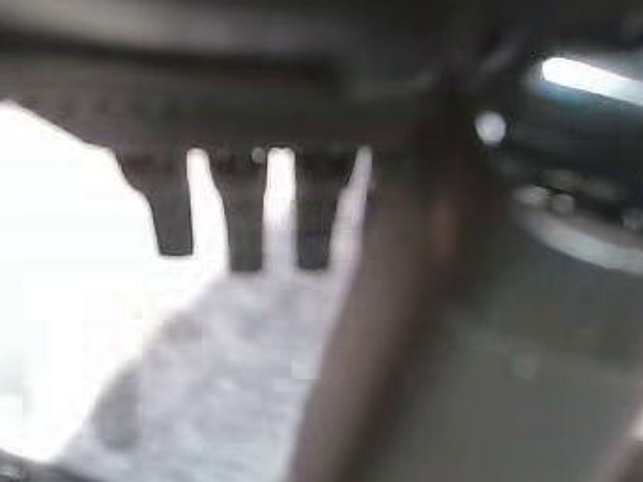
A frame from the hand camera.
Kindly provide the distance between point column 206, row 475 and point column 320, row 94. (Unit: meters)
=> 0.46 m
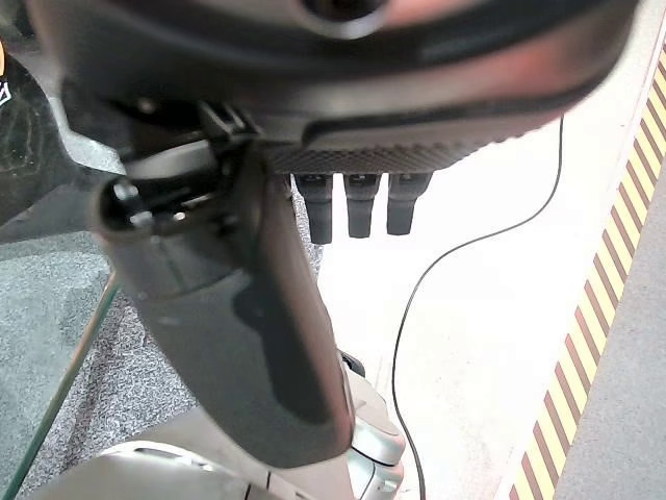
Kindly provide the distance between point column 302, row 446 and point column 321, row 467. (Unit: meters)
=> 0.09 m
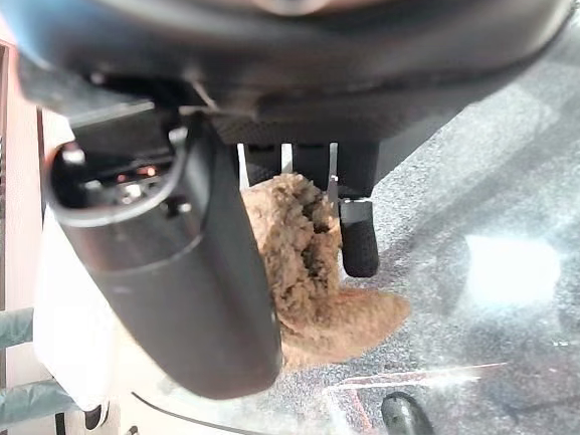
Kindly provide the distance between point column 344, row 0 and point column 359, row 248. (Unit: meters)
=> 0.09 m
